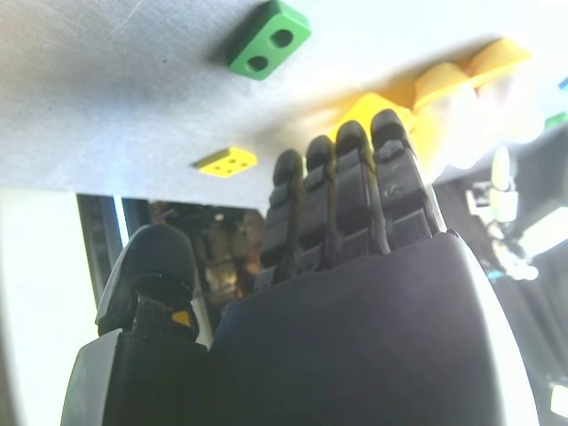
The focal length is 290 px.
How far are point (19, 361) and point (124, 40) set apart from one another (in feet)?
1.323

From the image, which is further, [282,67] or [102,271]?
[102,271]

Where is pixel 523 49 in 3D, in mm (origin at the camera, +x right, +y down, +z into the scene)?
(156, -126, 203)

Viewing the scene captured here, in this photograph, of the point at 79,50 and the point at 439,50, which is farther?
the point at 439,50

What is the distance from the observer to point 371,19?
0.162m

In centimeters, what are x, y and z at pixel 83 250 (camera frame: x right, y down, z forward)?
(-29.3, 3.2, 38.7)

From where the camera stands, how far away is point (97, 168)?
0.234 meters

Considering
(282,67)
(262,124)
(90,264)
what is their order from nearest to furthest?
(282,67) → (262,124) → (90,264)

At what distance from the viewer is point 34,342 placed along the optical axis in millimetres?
342

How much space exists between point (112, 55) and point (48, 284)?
35.3 cm

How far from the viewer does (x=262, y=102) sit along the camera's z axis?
211 millimetres

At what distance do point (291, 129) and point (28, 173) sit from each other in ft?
0.671

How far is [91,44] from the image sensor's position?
5.00 inches

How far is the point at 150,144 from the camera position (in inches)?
8.80

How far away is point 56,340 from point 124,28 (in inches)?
15.61

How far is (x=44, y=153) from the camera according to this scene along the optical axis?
19.3 centimetres

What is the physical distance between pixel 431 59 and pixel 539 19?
82 mm

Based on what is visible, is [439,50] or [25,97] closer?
[25,97]

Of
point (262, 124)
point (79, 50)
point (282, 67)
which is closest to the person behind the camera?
point (79, 50)

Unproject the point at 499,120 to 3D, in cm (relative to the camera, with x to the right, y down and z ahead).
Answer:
(15.2, -8.3, 22.5)

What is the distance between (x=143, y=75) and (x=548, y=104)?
0.497 m

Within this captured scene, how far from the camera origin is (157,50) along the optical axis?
141 millimetres

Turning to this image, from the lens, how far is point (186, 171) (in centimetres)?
29.1
